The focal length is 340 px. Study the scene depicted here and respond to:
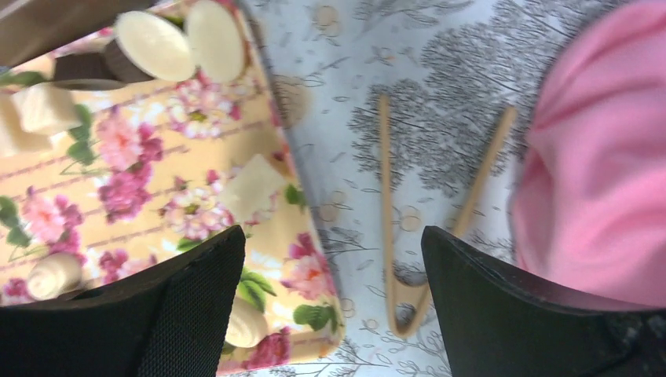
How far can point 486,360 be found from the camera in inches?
3.46

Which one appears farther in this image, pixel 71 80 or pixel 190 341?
pixel 71 80

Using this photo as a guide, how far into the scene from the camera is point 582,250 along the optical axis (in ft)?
0.436

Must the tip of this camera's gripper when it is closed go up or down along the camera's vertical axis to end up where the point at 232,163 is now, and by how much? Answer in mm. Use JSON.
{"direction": "up", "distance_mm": 35}

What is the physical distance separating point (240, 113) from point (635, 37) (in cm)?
19.2

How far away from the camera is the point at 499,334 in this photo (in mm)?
81

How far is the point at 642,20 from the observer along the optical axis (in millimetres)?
145

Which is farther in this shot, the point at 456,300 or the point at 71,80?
the point at 71,80

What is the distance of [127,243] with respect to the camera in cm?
21.9

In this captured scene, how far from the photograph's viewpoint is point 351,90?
0.183 meters

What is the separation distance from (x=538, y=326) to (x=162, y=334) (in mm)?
82

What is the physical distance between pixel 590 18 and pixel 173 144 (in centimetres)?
22.7

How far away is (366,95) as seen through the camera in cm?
18.2

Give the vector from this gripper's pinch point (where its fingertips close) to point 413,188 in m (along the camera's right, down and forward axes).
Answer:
(0.044, -0.020, 0.040)

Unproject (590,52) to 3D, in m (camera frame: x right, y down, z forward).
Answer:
(0.116, -0.064, 0.153)

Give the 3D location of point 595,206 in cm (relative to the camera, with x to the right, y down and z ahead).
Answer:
(9.6, 0.5, 12.5)

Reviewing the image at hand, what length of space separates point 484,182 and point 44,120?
25.1cm

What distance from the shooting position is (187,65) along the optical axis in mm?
178

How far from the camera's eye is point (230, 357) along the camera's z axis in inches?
8.71

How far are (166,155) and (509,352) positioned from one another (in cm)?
19.7

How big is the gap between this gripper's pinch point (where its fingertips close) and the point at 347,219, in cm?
5.0

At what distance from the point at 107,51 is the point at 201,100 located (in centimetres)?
5.2

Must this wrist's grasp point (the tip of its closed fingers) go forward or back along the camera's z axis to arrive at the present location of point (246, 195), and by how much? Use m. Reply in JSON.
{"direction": "forward", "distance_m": 0.035}

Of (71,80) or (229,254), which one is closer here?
(229,254)

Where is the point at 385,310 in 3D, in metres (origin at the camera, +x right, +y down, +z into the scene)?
(0.030, 0.072, 0.208)

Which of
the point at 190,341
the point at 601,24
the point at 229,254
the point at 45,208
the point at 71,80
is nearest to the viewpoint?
the point at 190,341

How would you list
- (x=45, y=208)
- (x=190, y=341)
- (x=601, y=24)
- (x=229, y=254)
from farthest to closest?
1. (x=45, y=208)
2. (x=601, y=24)
3. (x=229, y=254)
4. (x=190, y=341)
